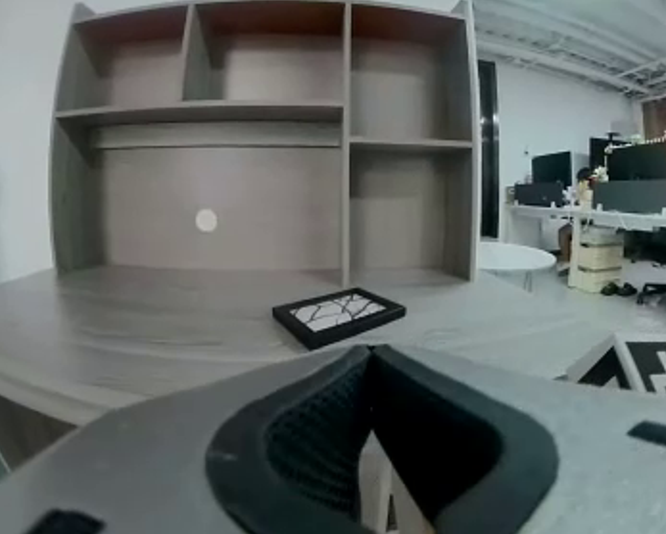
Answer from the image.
Let me check the distance from point (344, 342) to the desk near (131, 323). No need to be exact.
0.29 metres
